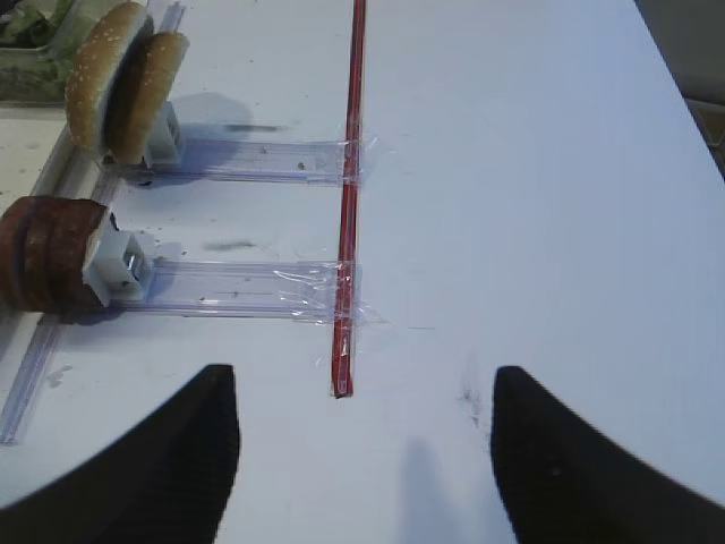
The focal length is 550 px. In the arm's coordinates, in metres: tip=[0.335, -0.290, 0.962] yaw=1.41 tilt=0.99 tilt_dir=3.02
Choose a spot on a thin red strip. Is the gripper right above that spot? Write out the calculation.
Thin red strip: at (349, 227)
Where the gripper would land: (379, 534)
Gap right in the image ≈ -0.019 m
Gap up in the image ≈ 0.183 m
Image right, in the arm's axes = (cos(yaw), sin(yaw)) = (cos(1.41), sin(1.41)) = (0.160, 0.987)
Image up, in the arm's axes = (-sin(yaw), cos(yaw)) = (-0.987, 0.160)
Move = gap right × image right + gap up × image up = -0.019 × (0.160, 0.987) + 0.183 × (-0.987, 0.160) = (-0.184, 0.011) m
New position = tip + move = (0.335, -0.290) + (-0.184, 0.011) = (0.151, -0.279) m
Length of the move = √((-0.184)² + 0.011²) = 0.184 m
Lined up (within 0.02 m)? 0.184 ≥ 0.02, so no
